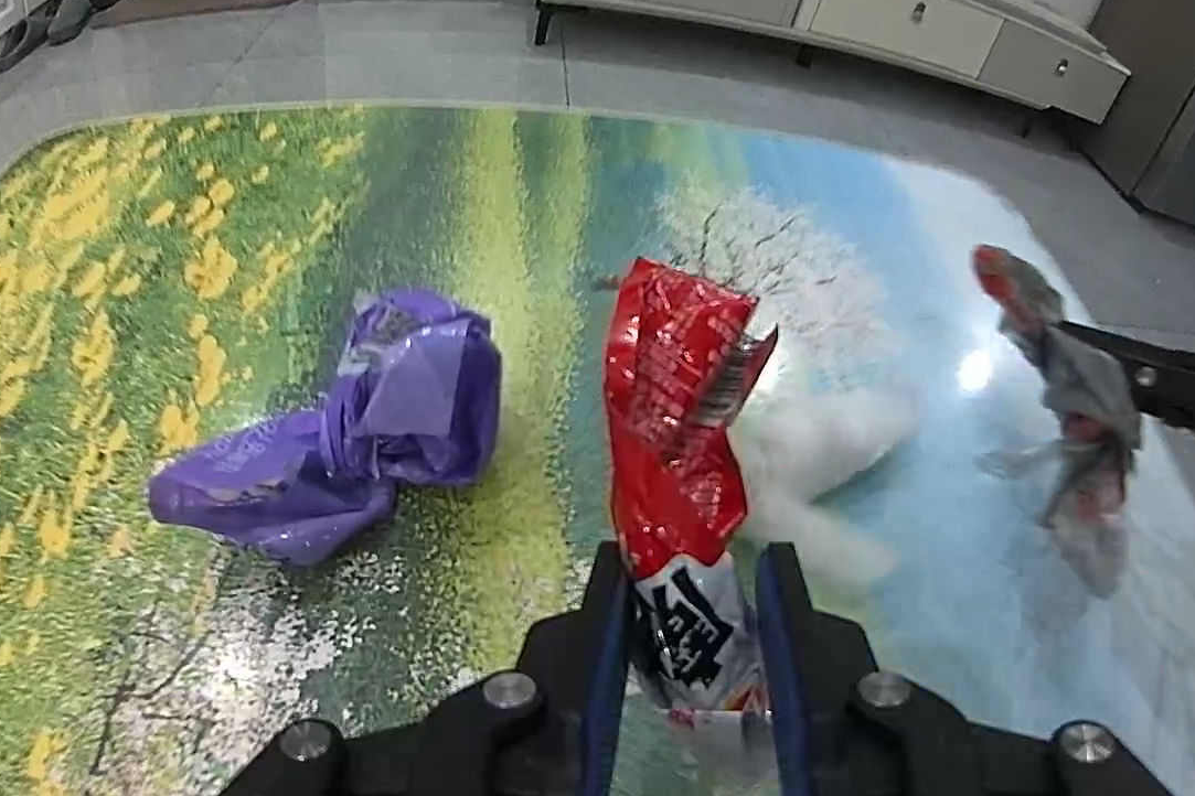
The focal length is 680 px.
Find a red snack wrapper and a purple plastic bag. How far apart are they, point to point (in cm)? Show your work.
Red snack wrapper: pixel (680, 361), depth ≈ 11.7 cm
Purple plastic bag: pixel (409, 410), depth ≈ 14.0 cm
Gap across the image ≈ 6.1 cm
Depth gap = 14.0 - 11.7 = 2.3 cm
Straight-line distance = sqrt(gap across the image^2 + depth gap^2) = sqrt(6.1^2 + 2.3^2) = 6.5 cm
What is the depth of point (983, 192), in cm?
37.7
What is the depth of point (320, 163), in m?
0.251
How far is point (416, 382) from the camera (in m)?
0.139
